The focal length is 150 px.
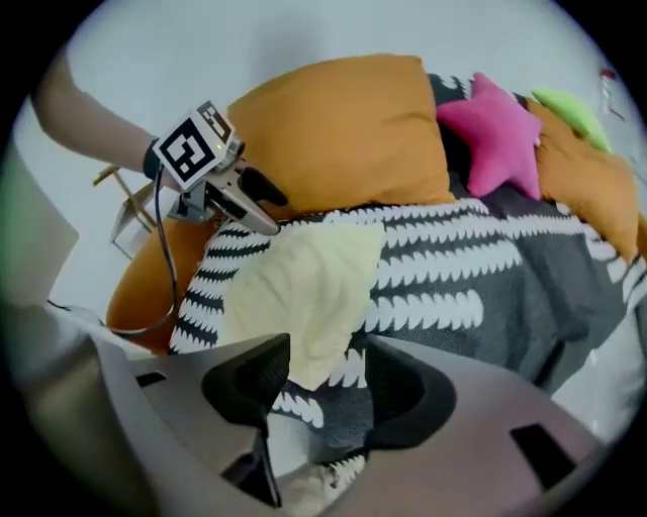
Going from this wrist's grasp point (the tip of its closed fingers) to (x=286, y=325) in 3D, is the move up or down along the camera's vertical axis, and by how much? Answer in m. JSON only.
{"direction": "down", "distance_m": 0.034}

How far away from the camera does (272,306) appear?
0.212 metres

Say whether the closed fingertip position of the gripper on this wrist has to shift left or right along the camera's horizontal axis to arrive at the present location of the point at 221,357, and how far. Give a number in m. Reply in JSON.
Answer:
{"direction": "left", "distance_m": 0.035}

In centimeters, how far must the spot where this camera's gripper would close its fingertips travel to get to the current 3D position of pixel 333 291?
9.0

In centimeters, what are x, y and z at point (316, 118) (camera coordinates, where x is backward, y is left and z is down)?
(-22.1, 1.3, -25.6)

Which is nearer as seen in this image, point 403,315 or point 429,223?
point 403,315

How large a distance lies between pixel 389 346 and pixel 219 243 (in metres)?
0.460

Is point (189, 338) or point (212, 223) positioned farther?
point (212, 223)

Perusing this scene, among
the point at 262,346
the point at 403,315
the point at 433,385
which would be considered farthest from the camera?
the point at 403,315

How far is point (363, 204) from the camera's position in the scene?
0.280 m

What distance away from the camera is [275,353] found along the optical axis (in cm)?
7.5

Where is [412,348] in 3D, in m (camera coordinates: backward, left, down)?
(-0.064, -0.044, 0.045)

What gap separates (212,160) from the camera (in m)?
0.114

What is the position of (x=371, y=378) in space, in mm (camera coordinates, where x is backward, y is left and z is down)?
(-78, -29, 74)

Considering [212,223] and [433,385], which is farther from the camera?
[212,223]

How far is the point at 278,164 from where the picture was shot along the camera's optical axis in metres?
0.271

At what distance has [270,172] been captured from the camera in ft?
0.928

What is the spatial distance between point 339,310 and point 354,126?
11.62 inches

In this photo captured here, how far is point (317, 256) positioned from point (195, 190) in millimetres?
177

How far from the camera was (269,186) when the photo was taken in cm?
23.4

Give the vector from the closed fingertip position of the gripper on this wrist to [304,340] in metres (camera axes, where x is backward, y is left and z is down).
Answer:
(-0.065, 0.016, 0.046)

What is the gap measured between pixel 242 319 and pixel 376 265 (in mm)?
220

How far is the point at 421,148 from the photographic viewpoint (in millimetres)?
209

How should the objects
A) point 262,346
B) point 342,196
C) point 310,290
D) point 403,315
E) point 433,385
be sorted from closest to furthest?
point 433,385 < point 262,346 < point 403,315 < point 310,290 < point 342,196

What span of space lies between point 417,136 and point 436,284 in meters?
0.251

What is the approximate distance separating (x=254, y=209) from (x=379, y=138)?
0.764 ft

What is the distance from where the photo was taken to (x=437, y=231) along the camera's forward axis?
0.215 meters
